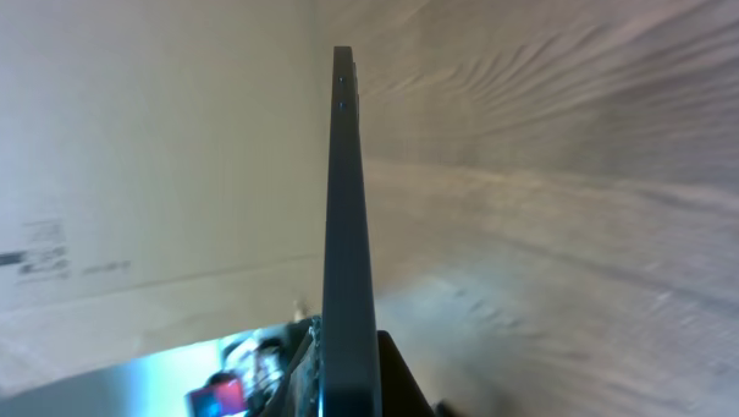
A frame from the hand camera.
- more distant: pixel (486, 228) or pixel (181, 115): Pixel (181, 115).
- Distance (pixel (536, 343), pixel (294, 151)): 25.3 inches.
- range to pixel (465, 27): 17.3 inches.
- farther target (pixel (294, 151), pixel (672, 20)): Pixel (294, 151).
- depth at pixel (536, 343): 16.3 inches.
